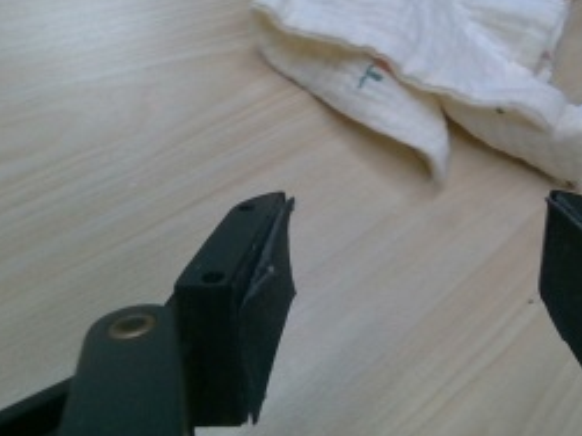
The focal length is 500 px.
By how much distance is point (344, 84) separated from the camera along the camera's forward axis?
0.219m

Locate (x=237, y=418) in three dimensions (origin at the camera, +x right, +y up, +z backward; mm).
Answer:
(-7, -29, -76)

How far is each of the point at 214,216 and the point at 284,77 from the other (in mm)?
85

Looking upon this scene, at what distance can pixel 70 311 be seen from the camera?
0.159 m

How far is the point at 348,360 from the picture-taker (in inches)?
6.29

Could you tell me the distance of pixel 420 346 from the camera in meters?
0.165

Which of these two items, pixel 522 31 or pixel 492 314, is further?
pixel 522 31

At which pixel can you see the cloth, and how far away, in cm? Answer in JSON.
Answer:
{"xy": [434, 33], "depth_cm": 22.2}

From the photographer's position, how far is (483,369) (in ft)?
0.533

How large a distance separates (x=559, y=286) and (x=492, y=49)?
0.628 feet

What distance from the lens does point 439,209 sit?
0.657ft

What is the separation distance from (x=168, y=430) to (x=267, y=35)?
0.688ft

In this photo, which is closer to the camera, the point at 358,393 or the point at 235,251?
the point at 235,251

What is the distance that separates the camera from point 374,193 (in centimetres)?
20.0

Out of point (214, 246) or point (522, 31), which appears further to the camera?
point (522, 31)

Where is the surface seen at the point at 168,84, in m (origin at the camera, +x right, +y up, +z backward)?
(-0.051, 0.057, -0.221)

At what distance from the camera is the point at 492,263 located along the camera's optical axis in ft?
0.617

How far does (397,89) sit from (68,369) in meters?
0.157
